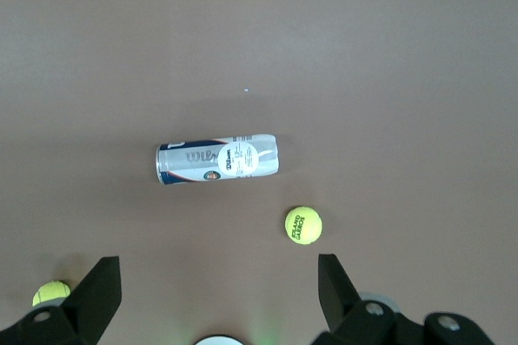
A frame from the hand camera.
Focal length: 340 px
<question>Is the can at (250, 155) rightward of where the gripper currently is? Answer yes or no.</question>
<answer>yes</answer>
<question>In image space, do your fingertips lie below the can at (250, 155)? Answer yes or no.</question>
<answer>yes</answer>
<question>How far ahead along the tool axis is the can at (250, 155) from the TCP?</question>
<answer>41.2 centimeters</answer>
